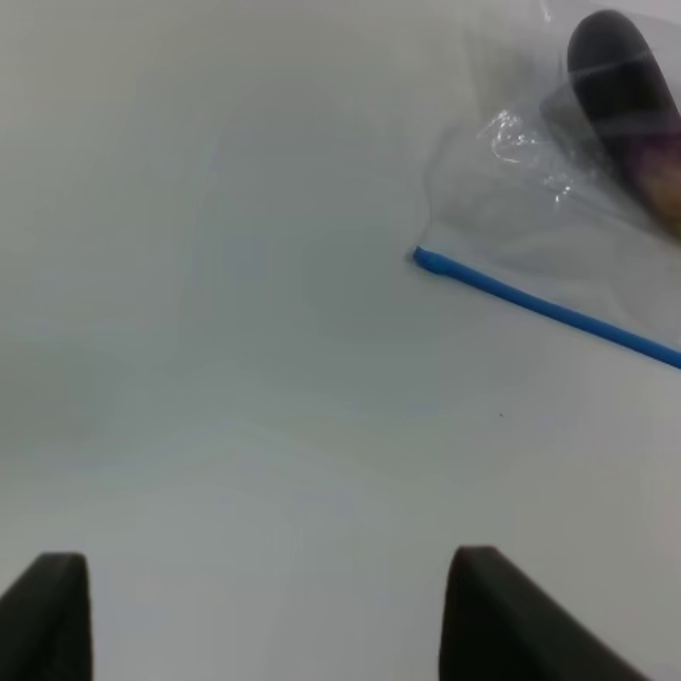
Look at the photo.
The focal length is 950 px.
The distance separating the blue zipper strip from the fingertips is fourteen inches.
